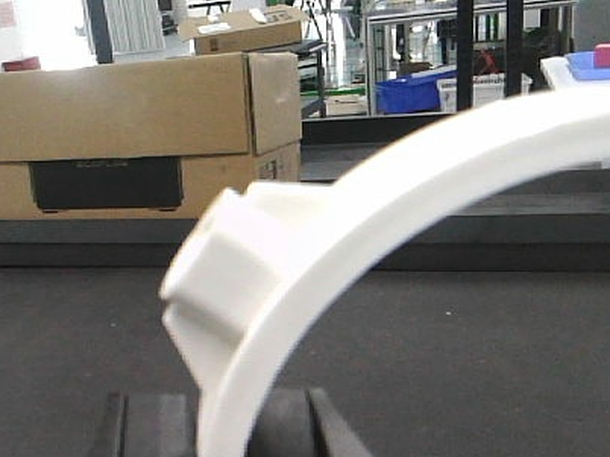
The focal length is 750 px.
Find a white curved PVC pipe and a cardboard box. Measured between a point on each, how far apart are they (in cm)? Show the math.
White curved PVC pipe: at (270, 255), depth ≈ 8.7 cm
Cardboard box: at (132, 138), depth ≈ 103.3 cm
Difference in the image plane ≈ 18.7 cm
Depth difference = 103.3 − 8.7 = 94.6 cm
Straight-line distance = √(difference in the image plane² + depth difference²) = √(18.7² + 94.6²) = 96.4 cm
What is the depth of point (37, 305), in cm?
101.4
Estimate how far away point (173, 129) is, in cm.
101.1
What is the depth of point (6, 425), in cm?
75.5
